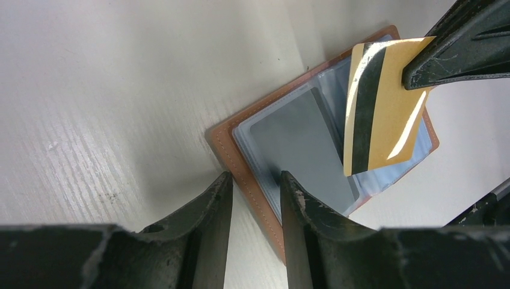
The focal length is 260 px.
1. Should the hand be moved left or right to match up with the dark grey card at [301, 144]? Reply in plain English.
To grasp the dark grey card at [301, 144], the jaws have to slide right.
2. How far away along the pointing direction is the dark grey card at [301, 144] from the gripper fingertips? Reply in plain English.
Only counting the approach direction, the dark grey card at [301, 144] is forward of the fingertip plane by 2.3 cm.
